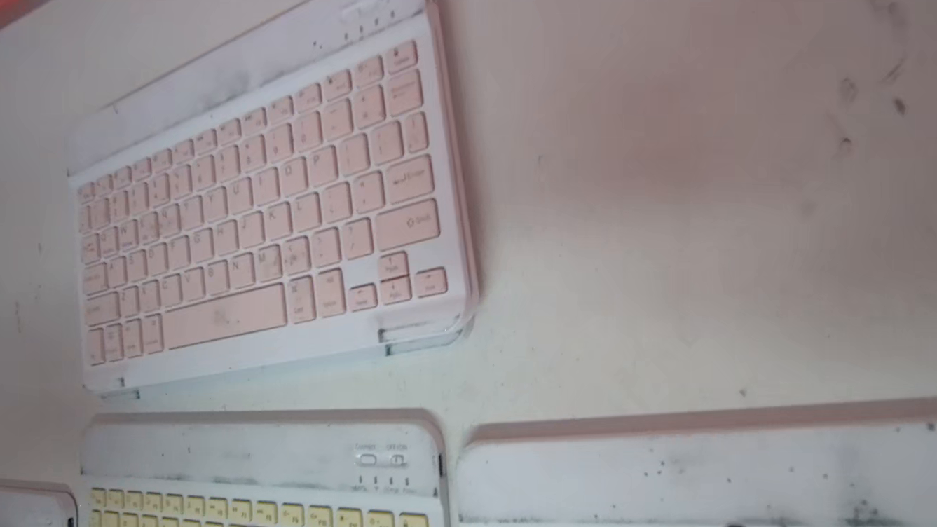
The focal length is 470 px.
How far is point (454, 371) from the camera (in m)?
0.203
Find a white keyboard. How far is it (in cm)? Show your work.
Position in the image: (275, 237)
Edges: (239, 38), (284, 361)
Size in pixels = sqrt((284 - 239)^2 + (361 - 38)^2) = 326 px
Real size: about 16.2 cm
Depth = focal length * real size / size in pixels = 470 * 16.2 / 326 = 23.4 cm
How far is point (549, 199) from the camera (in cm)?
19.1
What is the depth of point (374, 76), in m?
0.214
